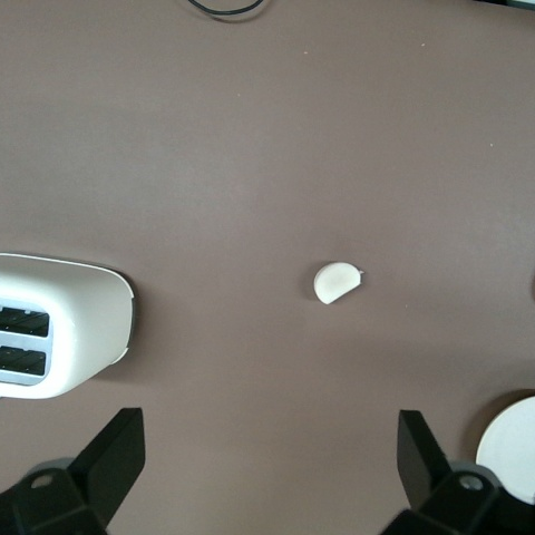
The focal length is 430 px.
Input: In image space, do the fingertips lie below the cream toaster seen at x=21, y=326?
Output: Yes.
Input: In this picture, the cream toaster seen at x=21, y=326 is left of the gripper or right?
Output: For the cream toaster seen at x=21, y=326, it's left.
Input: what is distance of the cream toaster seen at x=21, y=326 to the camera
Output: Close to 470 millimetres.
